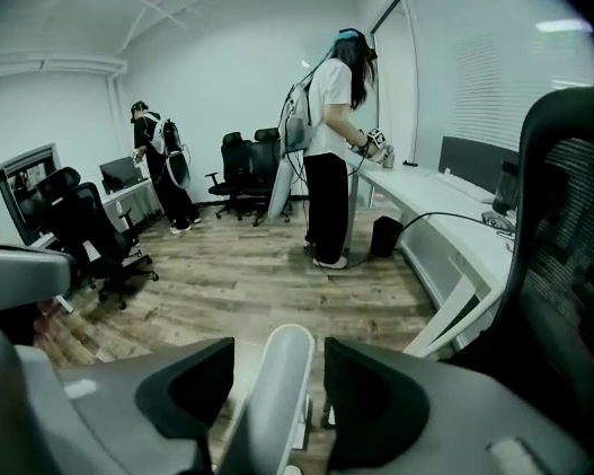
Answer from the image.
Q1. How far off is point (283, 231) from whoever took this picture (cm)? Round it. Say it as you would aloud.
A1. one hundred ninety-two centimetres

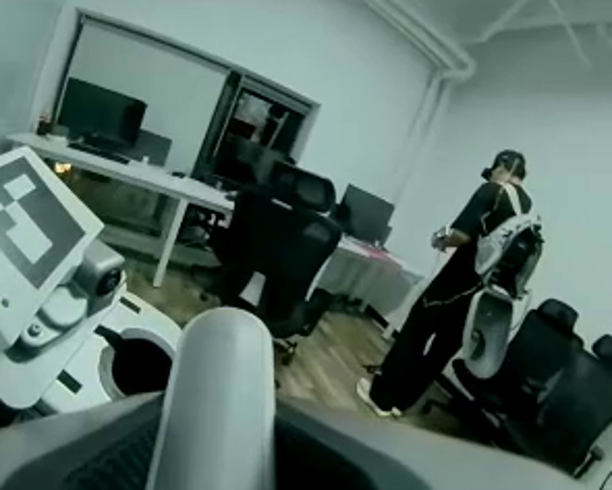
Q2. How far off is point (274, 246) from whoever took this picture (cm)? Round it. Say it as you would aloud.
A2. one hundred forty-two centimetres

